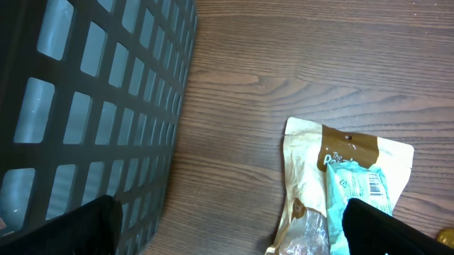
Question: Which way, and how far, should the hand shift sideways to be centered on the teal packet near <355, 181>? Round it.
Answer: 0.14 meters to the right.

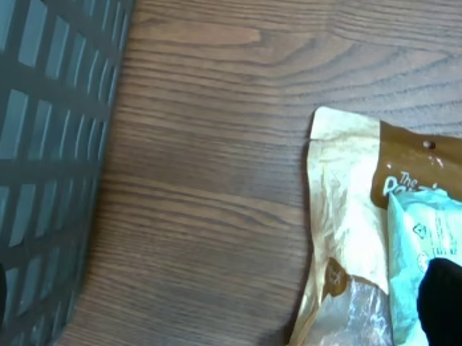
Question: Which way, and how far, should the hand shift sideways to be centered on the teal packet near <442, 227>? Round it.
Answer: 0.14 meters to the right.

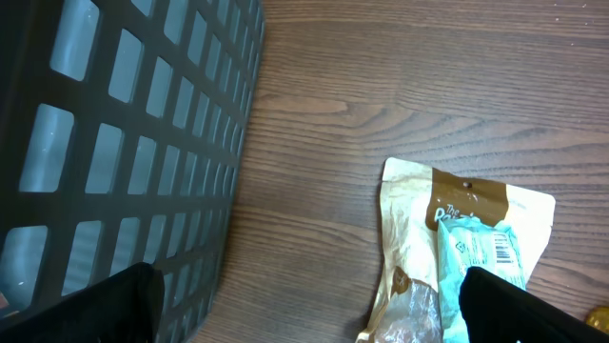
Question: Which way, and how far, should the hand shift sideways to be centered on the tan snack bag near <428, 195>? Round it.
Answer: 0.11 meters to the right.

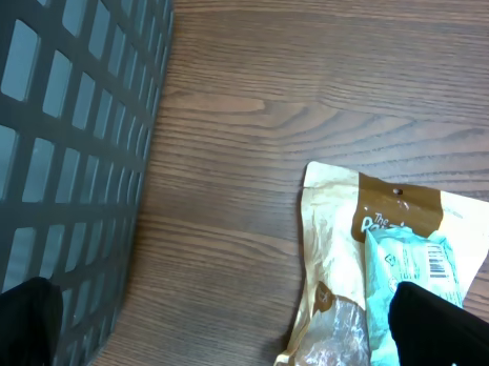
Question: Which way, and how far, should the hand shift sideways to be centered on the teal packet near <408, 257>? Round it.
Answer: 0.14 meters to the right.

